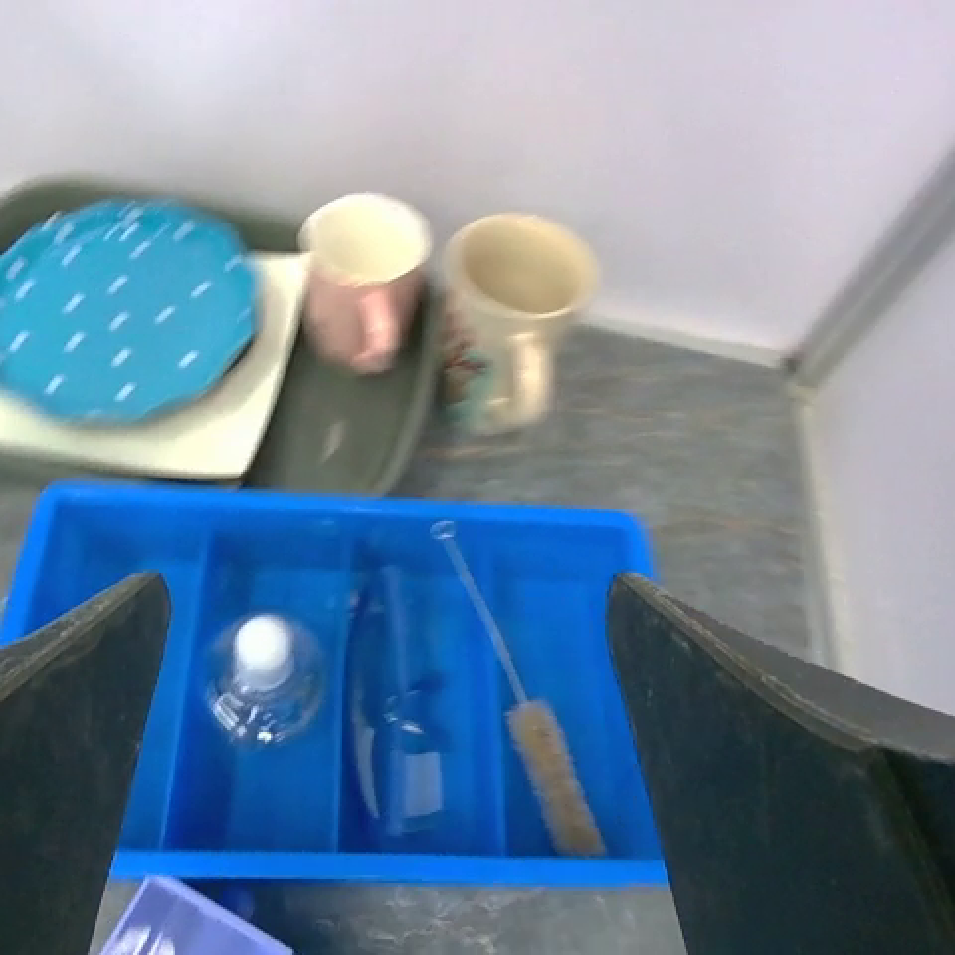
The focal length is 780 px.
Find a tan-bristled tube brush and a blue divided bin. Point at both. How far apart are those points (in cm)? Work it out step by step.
Tan-bristled tube brush: pixel (538, 735), depth ≈ 42.5 cm
Blue divided bin: pixel (219, 810), depth ≈ 42.6 cm
Gap in the image plane ≈ 18.0 cm
Depth gap = 42.6 - 42.5 = 0.1 cm
Total distance = √(gap in the image plane² + depth gap²) = √(18.0² + 0.1²) = 18.0 cm
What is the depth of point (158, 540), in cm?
47.1
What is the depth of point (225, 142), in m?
0.606
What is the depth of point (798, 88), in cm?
50.3
